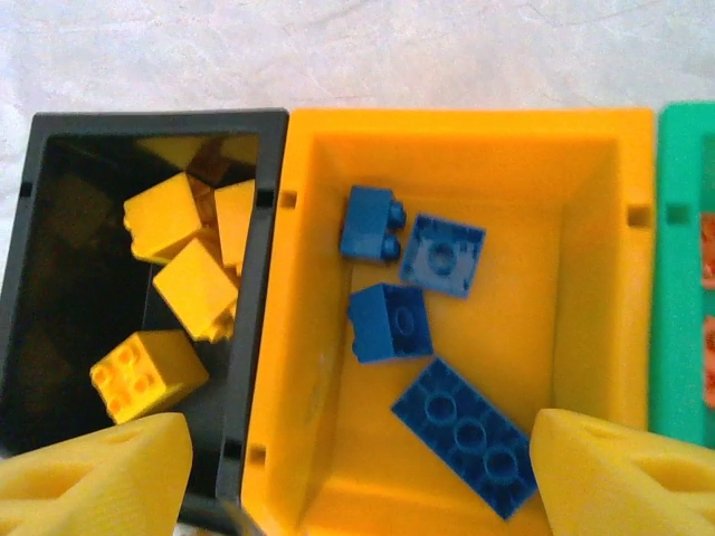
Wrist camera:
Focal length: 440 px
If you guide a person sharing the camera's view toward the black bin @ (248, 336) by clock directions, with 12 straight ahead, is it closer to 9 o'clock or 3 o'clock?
9 o'clock
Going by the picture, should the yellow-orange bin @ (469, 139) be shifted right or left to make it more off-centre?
right
